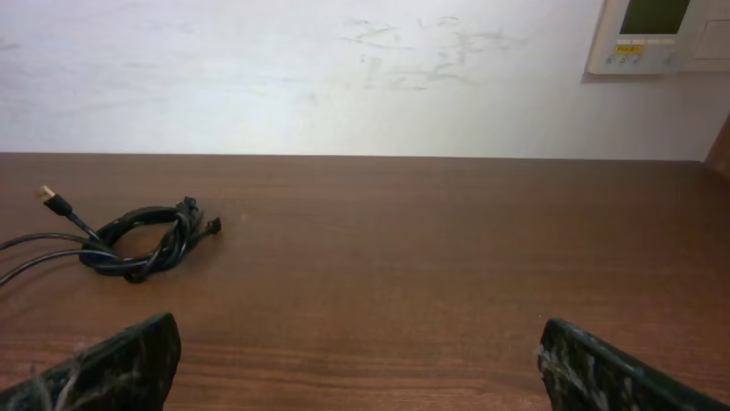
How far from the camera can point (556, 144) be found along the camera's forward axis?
0.609 m

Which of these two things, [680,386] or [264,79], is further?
[264,79]

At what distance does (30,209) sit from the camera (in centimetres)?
47.7

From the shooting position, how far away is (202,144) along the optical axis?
624 mm

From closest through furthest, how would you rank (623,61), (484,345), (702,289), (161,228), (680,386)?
(680,386) → (484,345) → (702,289) → (161,228) → (623,61)

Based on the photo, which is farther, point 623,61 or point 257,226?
point 623,61

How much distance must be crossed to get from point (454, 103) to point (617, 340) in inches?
15.49

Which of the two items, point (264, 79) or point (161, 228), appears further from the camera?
point (264, 79)

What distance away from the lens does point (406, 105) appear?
23.00 inches

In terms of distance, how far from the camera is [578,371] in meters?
0.079

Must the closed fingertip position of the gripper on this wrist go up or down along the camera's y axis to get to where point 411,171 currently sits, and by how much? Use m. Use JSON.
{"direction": "up", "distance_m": 0.085}

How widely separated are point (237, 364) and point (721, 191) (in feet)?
2.219

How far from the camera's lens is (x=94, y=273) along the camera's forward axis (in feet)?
1.221

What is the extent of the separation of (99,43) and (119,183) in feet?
0.694

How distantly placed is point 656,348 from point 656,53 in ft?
1.464

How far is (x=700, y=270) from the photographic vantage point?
37.9 centimetres

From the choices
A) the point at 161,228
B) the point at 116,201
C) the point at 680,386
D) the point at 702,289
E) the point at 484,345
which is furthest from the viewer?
the point at 116,201

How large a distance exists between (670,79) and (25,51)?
97.3cm

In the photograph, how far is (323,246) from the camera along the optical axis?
414 mm

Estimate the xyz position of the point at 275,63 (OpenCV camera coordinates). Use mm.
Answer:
(-130, -212, 557)

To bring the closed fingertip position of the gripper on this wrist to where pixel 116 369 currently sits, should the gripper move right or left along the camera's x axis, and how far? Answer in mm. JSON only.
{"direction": "left", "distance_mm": 48}

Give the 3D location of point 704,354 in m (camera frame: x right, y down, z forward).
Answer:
(0.271, 0.119, 0.291)

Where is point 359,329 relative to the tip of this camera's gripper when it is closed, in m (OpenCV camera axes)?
(-0.001, 0.071, 0.218)

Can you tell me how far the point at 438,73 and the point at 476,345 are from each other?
0.407 metres

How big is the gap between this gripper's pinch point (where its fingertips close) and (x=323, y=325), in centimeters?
23.3

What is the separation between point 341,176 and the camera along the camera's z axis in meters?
0.564

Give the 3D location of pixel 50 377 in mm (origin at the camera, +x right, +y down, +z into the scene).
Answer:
(-52, 29, 61)
